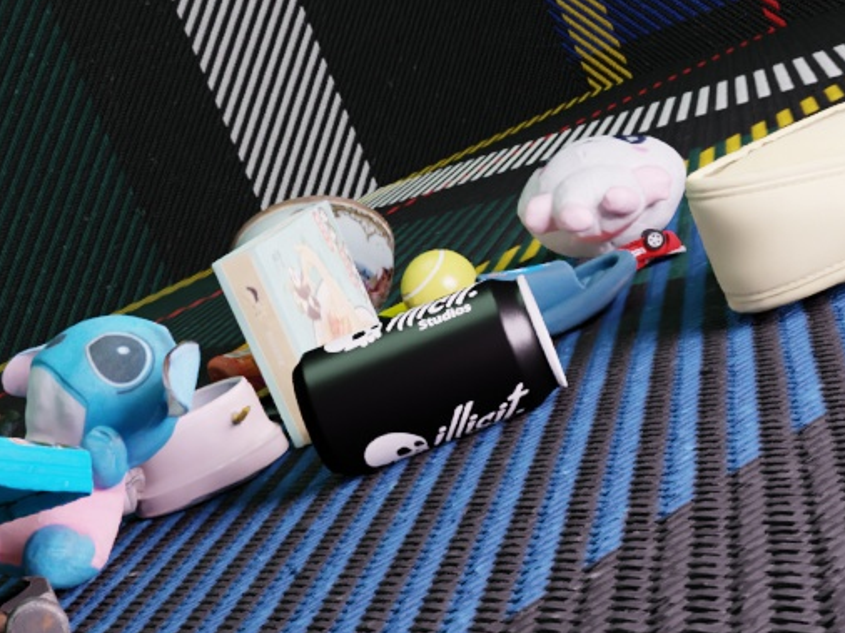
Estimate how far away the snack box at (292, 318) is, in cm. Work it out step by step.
Endpoints: (225, 254), (310, 442)
Physical span ~ 15.3 cm
Span in pixels = sqrt((310 - 225)**2 + (442 - 254)**2) = 206 px
Focal length ~ 1530 px
Distance = focal length * physical span / span in pixels = 1530 * 15.3 / 206 = 113.6 cm
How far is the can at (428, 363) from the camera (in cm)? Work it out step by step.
Endpoints: (304, 426), (546, 327)
Physical span ~ 15.4 cm
Span in pixels = sqrt((546 - 304)**2 + (426 - 327)**2) = 261 px
Distance = focal length * physical span / span in pixels = 1530 * 15.4 / 261 = 90.3 cm
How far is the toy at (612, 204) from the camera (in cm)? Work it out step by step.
Endpoints: (520, 196), (683, 196)
Physical span ~ 13.1 cm
Span in pixels = 683 - 520 = 163 px
Distance = focal length * physical span / span in pixels = 1530 * 13.1 / 163 = 123.0 cm
